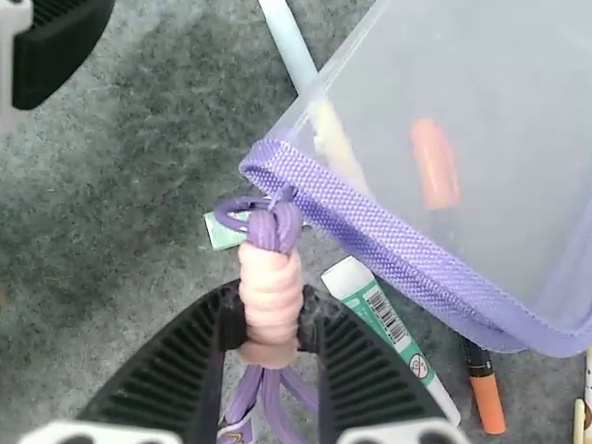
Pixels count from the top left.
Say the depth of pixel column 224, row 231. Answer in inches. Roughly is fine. 7 in
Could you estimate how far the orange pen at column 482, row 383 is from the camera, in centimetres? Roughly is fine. 18 cm
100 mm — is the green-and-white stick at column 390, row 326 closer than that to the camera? no
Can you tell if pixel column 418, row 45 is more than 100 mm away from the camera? yes
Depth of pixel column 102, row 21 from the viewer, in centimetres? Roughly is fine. 13 cm
